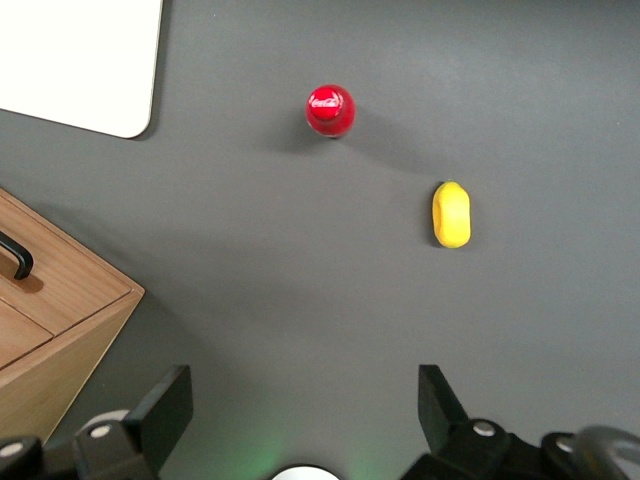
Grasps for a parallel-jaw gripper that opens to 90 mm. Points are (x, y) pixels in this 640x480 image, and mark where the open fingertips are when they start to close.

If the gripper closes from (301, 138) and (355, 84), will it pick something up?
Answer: Yes

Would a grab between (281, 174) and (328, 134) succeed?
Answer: No

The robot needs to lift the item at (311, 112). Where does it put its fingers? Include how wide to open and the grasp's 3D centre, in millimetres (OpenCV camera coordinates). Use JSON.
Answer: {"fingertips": [[302, 132], [354, 96]], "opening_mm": 58, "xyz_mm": [3, -115, 352]}

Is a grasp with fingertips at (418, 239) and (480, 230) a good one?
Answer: Yes

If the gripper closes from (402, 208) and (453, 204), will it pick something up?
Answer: No

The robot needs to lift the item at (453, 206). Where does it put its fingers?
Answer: [[425, 215], [472, 211]]

